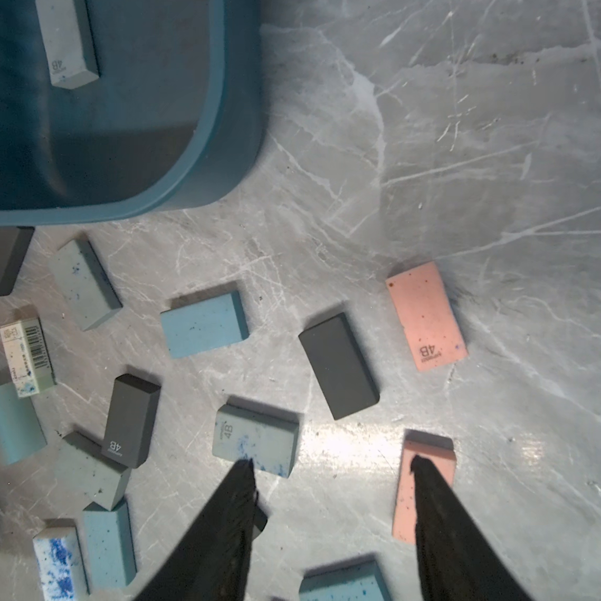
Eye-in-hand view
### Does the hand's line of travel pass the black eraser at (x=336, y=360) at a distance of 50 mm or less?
yes

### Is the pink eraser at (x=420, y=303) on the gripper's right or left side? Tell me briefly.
From what I can see, right.

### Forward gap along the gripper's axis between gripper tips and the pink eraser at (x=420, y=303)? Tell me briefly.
Approximately 82 mm.

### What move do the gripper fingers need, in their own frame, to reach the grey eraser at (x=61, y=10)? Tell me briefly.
About 148 mm left, 122 mm up and 165 mm forward.

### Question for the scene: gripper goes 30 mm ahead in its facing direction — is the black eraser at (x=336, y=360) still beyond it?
yes

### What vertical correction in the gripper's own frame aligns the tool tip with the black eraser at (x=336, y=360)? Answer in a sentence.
In the gripper's frame, the vertical correction needed to align with the black eraser at (x=336, y=360) is 26 mm down.

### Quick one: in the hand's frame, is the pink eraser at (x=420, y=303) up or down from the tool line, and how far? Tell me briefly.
Looks like 3 mm up.

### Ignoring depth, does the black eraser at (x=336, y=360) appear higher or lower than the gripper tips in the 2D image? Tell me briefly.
In the 2D image, the black eraser at (x=336, y=360) appears higher than the gripper tips.

